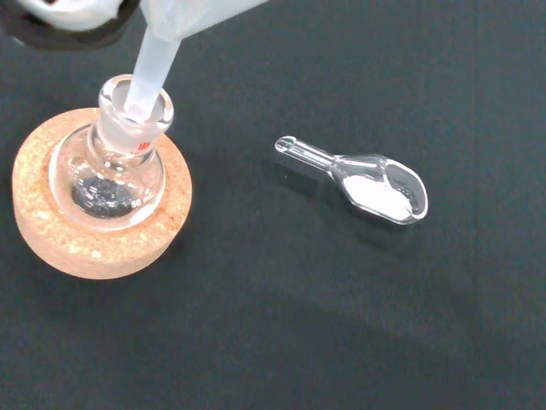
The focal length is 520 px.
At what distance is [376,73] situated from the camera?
393 mm

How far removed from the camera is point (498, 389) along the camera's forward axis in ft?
1.065

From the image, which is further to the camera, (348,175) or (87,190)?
(348,175)

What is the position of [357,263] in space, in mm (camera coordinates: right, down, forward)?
(50, 35, 317)

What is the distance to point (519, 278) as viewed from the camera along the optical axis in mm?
370

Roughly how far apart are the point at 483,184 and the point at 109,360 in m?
0.291

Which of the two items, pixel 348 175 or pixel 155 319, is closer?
pixel 155 319

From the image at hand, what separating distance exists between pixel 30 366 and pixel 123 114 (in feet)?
0.393

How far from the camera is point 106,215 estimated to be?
0.760 ft

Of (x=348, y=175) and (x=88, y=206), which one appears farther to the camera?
(x=348, y=175)

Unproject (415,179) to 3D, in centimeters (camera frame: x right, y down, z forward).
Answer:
(9.1, -1.7, 33.9)

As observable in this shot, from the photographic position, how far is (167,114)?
0.647 feet

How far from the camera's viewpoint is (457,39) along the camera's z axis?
17.82 inches

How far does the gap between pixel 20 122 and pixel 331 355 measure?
0.667ft

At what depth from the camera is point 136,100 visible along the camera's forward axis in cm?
18.2

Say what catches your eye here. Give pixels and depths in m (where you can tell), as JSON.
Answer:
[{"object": "small round-bottom flask", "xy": [115, 166], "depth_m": 0.213}, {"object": "clear scoop", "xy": [363, 179]}]

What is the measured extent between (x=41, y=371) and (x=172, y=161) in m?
0.110

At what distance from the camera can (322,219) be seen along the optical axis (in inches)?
12.59
